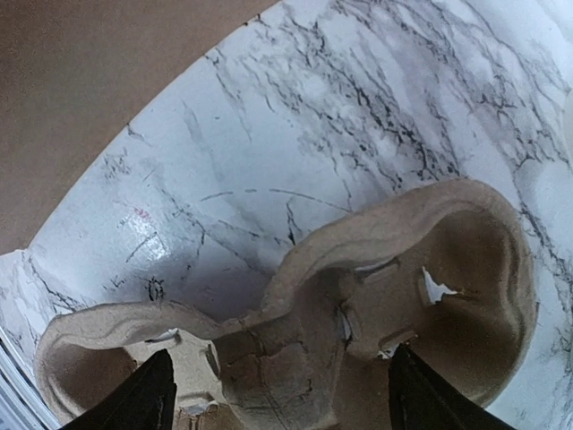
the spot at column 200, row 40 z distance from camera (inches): 4.5
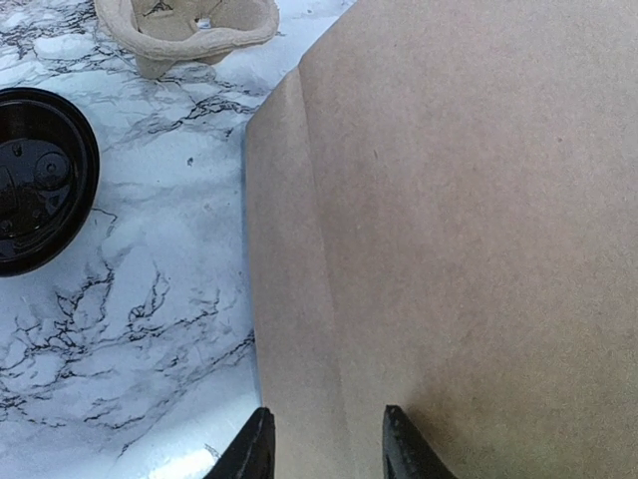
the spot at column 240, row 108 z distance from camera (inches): 7.7
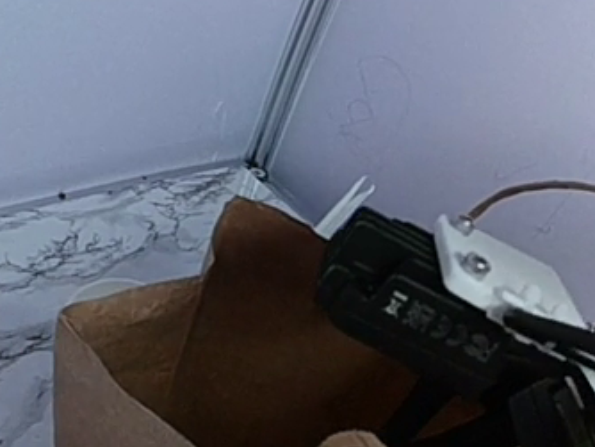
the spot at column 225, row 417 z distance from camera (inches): 11.3
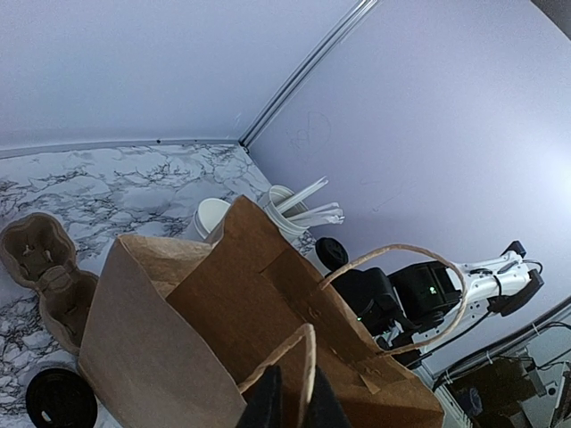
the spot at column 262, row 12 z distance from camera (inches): 22.1
